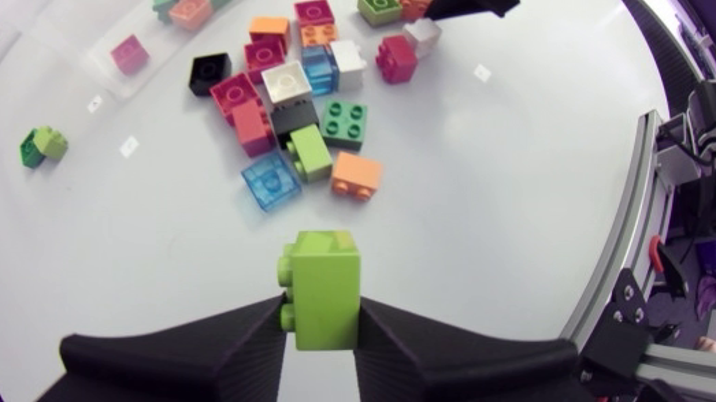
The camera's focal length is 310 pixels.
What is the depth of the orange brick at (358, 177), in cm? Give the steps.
Actual size ≈ 3.2 cm
Endpoints: (332, 170), (379, 183)
Size in the image = √((379 − 332)² + (183 − 170)²) = 49 px
Distance from the camera = focal length × actual size / size in the image = 310 × 3.2 / 49 = 20.2 cm
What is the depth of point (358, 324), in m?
0.094
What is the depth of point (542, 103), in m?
0.246
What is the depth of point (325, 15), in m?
0.242
